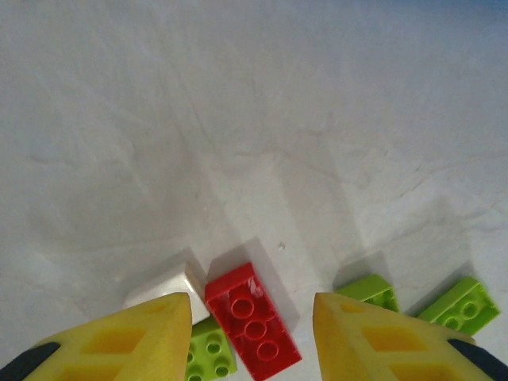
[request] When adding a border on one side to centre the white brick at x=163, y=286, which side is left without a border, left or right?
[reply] right
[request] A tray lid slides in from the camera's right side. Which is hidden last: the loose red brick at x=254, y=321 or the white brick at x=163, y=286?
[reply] the white brick
